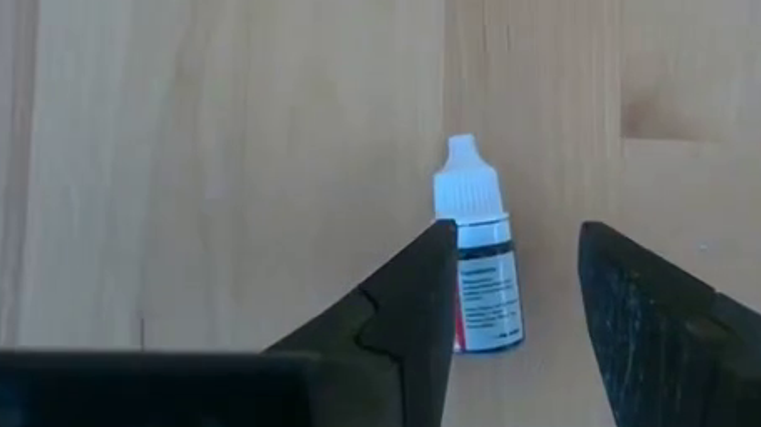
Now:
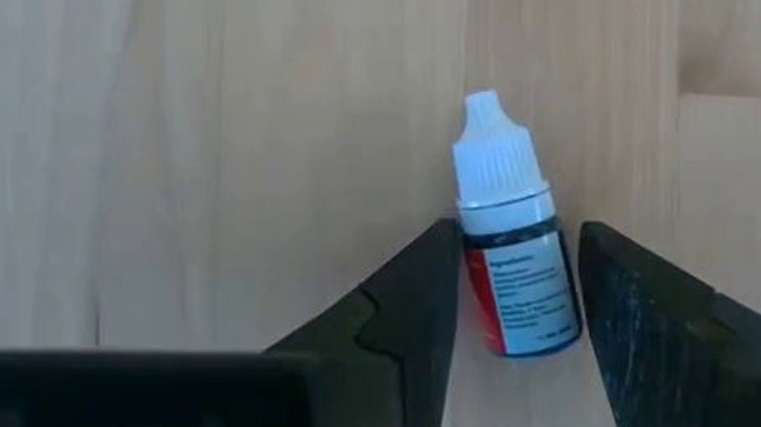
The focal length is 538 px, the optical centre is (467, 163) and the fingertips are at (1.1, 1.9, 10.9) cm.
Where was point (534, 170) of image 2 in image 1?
[497, 201]
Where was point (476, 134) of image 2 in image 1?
[454, 167]
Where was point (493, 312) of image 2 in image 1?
[459, 314]
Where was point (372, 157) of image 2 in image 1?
[367, 187]
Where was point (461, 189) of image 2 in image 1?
[437, 211]
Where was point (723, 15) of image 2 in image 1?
[658, 76]
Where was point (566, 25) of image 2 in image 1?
[527, 83]
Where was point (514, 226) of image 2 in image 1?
[480, 243]
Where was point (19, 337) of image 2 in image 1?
[79, 338]
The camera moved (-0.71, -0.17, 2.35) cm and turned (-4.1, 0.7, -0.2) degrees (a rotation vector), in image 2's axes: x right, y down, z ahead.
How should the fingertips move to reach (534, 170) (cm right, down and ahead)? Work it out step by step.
Same point in image 1: (497, 201)
Lens distortion: small
With the camera's turn undone = (497, 201) rotated by (4.1, -0.7, 0.2) degrees = (490, 163)
Shift in x = 490 - 534 = -44 px
Pixels from centre = 490 - 467 = 23 px
Depth = (focal length * move right - pixels from centre * move ahead) / shift = (538 * (-0.71) - 23 * 2.35) / (-44) = (-381.98 - 54.05) / (-44) = -436.03 / (-44) = 9.9 cm
Right of the camera = (x - centre x) * depth / focal length = (534 - 467) * 9.9 / 538 = 1.2 cm
Down from the camera = (y - centre y) * depth / focal length = (170 - 163) * 9.9 / 538 = 0.1 cm
From the fingertips = (right, down, depth) - fingertips = (1.2, 0.1, 9.9) - (1.1, 1.9, 10.9) = (0.1, -1.8, -1.0) cm
Would the fingertips close on that exact spot? no
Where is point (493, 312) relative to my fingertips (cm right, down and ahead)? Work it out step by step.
Same point in image 1: (459, 314)
Lens distortion: small
With the camera's turn undone = (459, 314) rotated by (4.1, -0.7, 0.2) degrees = (452, 273)
Shift in x = 452 - 493 = -41 px
Pixels from centre = 452 - 467 = -15 px
Depth = (focal length * move right - pixels from centre * move ahead) / shift = (538 * (-0.71) - (-15) * 2.35) / (-41) = (-381.98 - (-35.25)) / (-41) = -346.73 / (-41) = 8.5 cm
Right of the camera = (x - centre x) * depth / focal length = (493 - 467) * 8.5 / 538 = 0.4 cm
Down from the camera = (y - centre y) * depth / focal length = (312 - 163) * 8.5 / 538 = 2.4 cm
From the fingertips = (right, down, depth) - fingertips = (0.4, 2.4, 8.5) - (1.1, 1.9, 10.9) = (-0.7, 0.5, -2.4) cm
Would the fingertips close on that exact spot? yes
